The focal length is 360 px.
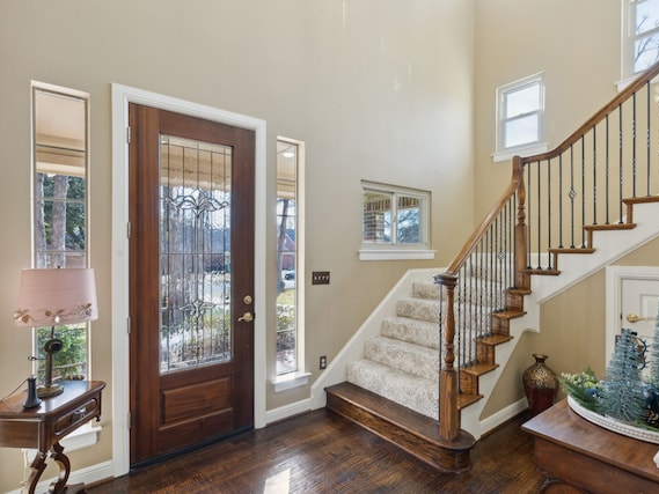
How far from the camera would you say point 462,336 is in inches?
113

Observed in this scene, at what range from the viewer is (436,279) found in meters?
2.41

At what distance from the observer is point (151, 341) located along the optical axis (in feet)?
8.06

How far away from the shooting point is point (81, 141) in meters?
2.35

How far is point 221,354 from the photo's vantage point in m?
2.78

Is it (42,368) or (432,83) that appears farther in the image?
(432,83)

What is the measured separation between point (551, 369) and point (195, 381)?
2.98 meters

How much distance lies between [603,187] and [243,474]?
13.8 feet

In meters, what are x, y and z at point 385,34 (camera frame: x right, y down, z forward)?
(0.59, -2.25, 3.77)

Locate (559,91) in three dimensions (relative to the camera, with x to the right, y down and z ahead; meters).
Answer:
(2.62, -1.77, 4.05)

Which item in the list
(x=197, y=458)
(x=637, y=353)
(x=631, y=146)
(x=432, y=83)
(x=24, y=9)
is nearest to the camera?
(x=637, y=353)

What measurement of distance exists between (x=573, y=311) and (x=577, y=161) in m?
1.89

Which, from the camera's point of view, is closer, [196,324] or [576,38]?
[196,324]

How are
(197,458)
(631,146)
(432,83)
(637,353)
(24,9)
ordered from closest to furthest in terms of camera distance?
(637,353)
(24,9)
(197,458)
(631,146)
(432,83)

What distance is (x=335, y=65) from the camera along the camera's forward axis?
11.1 feet

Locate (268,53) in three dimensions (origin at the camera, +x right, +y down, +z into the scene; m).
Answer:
(-0.51, -1.60, 2.95)

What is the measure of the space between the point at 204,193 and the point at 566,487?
2.63 metres

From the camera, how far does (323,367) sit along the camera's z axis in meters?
3.31

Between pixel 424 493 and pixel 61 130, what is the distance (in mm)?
3226

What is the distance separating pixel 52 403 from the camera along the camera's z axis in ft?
5.90

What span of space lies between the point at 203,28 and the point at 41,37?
39.5 inches

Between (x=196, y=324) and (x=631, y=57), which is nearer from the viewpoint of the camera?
(x=196, y=324)

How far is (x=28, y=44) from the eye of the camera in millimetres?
2043
